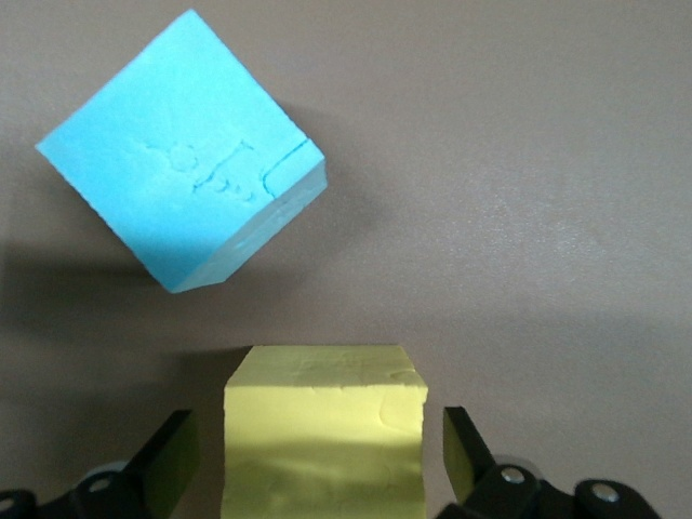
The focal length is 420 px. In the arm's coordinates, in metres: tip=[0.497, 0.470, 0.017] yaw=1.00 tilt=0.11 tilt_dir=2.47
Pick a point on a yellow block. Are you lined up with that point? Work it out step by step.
Yellow block: at (321, 417)
Where the gripper would land: (320, 413)
Offset right in the picture: about 0.003 m
Offset up in the picture: about 0.012 m
Picture right, in the arm's axes = (cos(yaw), sin(yaw)) = (cos(1.00), sin(1.00)) = (0.540, 0.841)
Picture up, in the arm's axes = (-sin(yaw), cos(yaw)) = (-0.841, 0.540)
Move = offset right * picture right + offset up * picture up = 0.003 * (0.540, 0.841) + 0.012 * (-0.841, 0.540) = (-0.008, 0.009) m
New position = tip + move = (0.497, 0.470) + (-0.008, 0.009) = (0.489, 0.479) m
Distance to move = sqrt((-0.008)^2 + 0.009^2) = 0.012 m
Lined up (within 0.02 m)? 0.012 < 0.02, so yes
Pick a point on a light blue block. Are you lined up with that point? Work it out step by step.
Light blue block: at (184, 151)
Where the gripper would land: (320, 413)
Offset right in the picture: about -0.036 m
Offset up in the picture: about 0.092 m
Picture right, in the arm's axes = (cos(yaw), sin(yaw)) = (cos(1.00), sin(1.00)) = (0.540, 0.841)
Picture up, in the arm's axes = (-sin(yaw), cos(yaw)) = (-0.841, 0.540)
Move = offset right * picture right + offset up * picture up = -0.036 * (0.540, 0.841) + 0.092 * (-0.841, 0.540) = (-0.097, 0.019) m
New position = tip + move = (0.497, 0.470) + (-0.097, 0.019) = (0.400, 0.489) m
Distance to move = sqrt((-0.097)^2 + 0.019^2) = 0.099 m
Lined up (within 0.02 m)? 0.099 >= 0.02, so no
